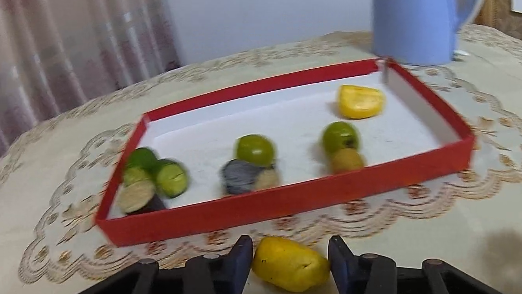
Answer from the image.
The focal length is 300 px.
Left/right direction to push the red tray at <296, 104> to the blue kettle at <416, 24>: right.
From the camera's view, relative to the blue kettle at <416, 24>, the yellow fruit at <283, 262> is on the left.
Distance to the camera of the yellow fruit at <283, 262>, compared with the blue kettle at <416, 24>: closer.
